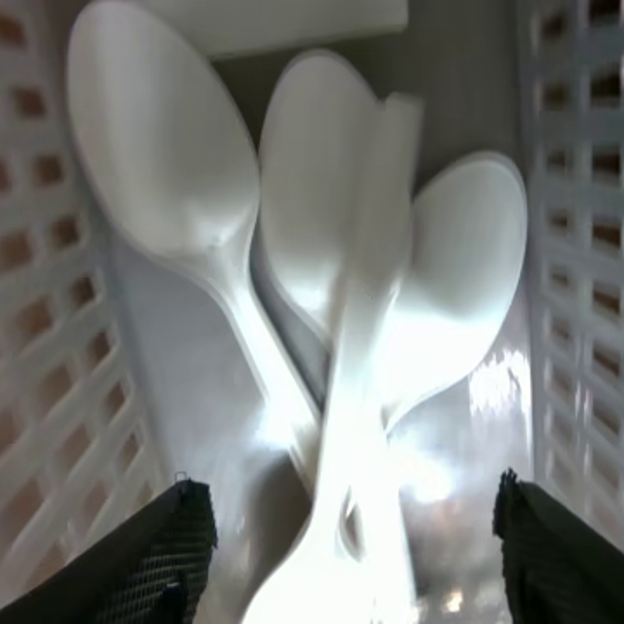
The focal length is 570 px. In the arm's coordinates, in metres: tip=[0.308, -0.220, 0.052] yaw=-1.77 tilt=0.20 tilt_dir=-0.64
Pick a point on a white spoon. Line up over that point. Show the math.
White spoon: at (162, 136)
Where the gripper would land: (328, 391)
Gap right in the image ≈ -0.039 m
Gap up in the image ≈ 0.062 m
Image right, in the arm's axes = (cos(yaw), sin(yaw)) = (cos(-1.77), sin(-1.77)) = (-0.198, -0.980)
Image up, in the arm's axes = (-sin(yaw), cos(yaw)) = (0.980, -0.198)
Move = gap right × image right + gap up × image up = -0.039 × (-0.198, -0.980) + 0.062 × (0.980, -0.198) = (0.068, 0.026) m
New position = tip + move = (0.308, -0.220) + (0.068, 0.026) = (0.376, -0.194) m
Length of the move = √(0.068² + 0.026²) = 0.073 m
Already lined up (within 0.02 m)? 0.073 ≥ 0.02, so no
